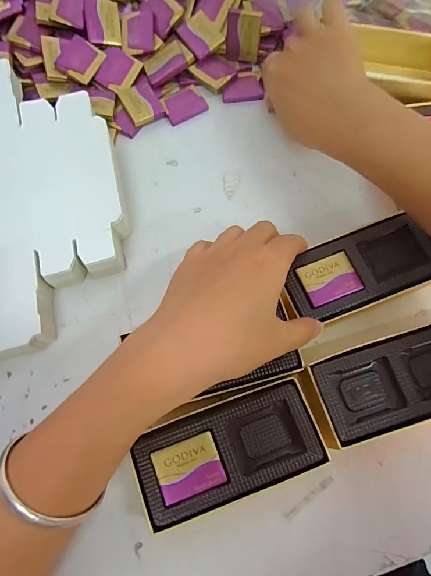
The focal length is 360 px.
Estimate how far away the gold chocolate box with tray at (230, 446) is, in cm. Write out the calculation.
Endpoints: (138, 488), (312, 416)
Actual span ≈ 12.2 cm
Span in the image = √((312 - 138)² + (488 - 416)²) = 188 px
Depth = focal length · actual span / span in the image = 360 · 12.2 / 188 = 23.4 cm
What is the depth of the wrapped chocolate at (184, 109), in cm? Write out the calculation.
Endpoints: (165, 115), (203, 96)
Actual span ≈ 4.0 cm
Span in the image = √((203 - 165)² + (115 - 96)²) = 42 px
Depth = focal length · actual span / span in the image = 360 · 4.0 / 42 = 34.3 cm
